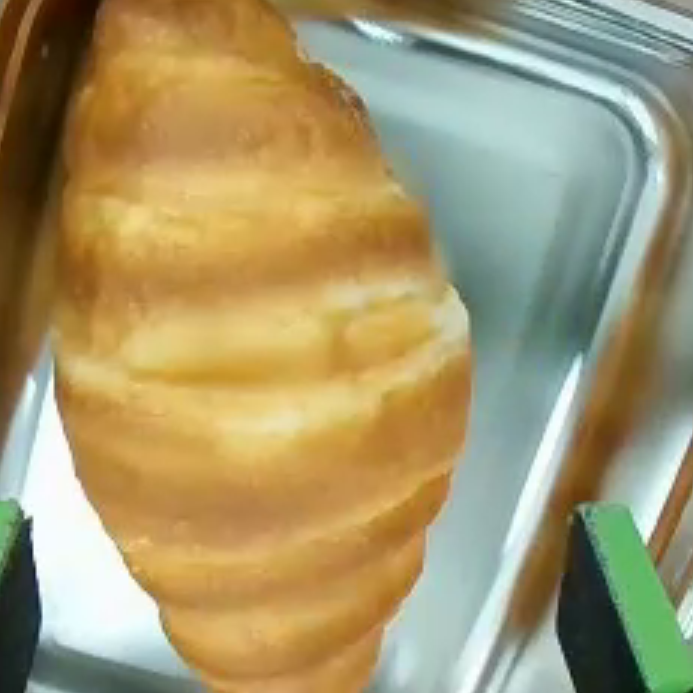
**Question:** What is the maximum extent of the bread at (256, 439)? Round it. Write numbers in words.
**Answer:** Eleven centimetres

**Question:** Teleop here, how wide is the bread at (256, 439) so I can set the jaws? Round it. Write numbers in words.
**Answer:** Seven centimetres

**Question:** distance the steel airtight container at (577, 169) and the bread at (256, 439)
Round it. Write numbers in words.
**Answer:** Eight centimetres

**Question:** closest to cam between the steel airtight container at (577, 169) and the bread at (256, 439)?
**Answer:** The bread

